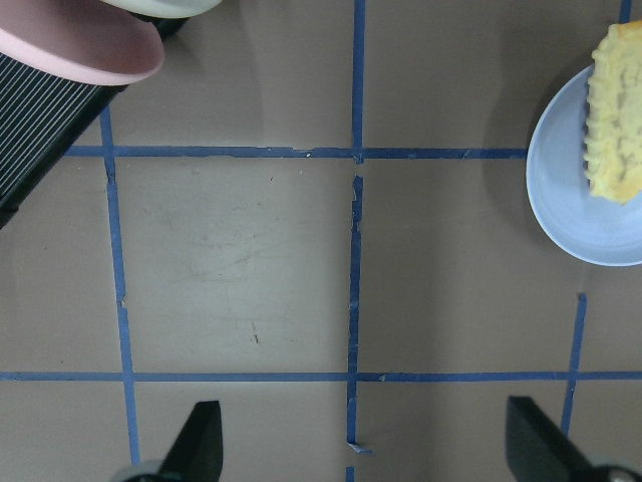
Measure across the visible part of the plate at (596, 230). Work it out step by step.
True size ≈ 17.1 cm
Opposite edges: (549, 103), (611, 265)
Apparent size = √((611 − 549)² + (265 − 103)²) = 173 px
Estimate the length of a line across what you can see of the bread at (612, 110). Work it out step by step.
True size ≈ 14.9 cm
Opposite edges: (612, 25), (612, 200)
Apparent size = 200 − 25 = 175 px
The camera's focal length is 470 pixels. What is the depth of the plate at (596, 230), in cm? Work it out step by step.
Distance from the camera = focal length × true size / apparent size = 470 × 17.1 / 173 = 46.5 cm
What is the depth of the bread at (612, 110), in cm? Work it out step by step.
Distance from the camera = focal length × true size / apparent size = 470 × 14.9 / 175 = 40.0 cm
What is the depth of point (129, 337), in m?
0.489
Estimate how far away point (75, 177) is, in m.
0.450
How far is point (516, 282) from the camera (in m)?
0.482
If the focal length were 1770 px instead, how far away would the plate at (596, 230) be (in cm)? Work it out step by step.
Distance from the camera = focal length × true size / apparent size = 1770 × 17.1 / 173 = 175.0 cm
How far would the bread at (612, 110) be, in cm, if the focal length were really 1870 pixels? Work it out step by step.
Distance from the camera = focal length × true size / apparent size = 1870 × 14.9 / 175 = 159.2 cm
